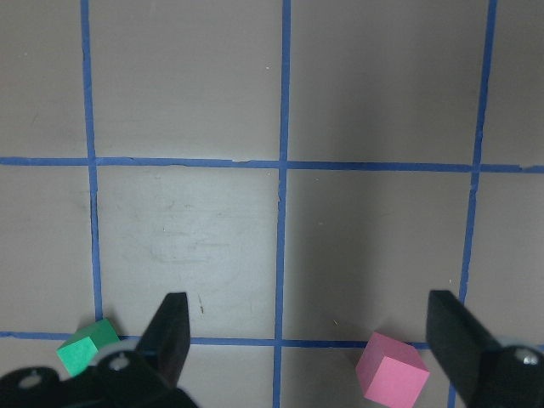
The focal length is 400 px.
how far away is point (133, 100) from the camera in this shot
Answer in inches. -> Its depth is about 18.9 inches.
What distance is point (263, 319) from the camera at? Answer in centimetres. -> Its depth is about 52.4 centimetres.
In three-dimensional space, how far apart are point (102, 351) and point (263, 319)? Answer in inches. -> 7.9 inches or so.
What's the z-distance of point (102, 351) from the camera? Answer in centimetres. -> About 48.0 centimetres.
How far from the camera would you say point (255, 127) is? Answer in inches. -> Looks like 19.0 inches.
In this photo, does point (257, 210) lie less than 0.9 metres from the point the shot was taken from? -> yep
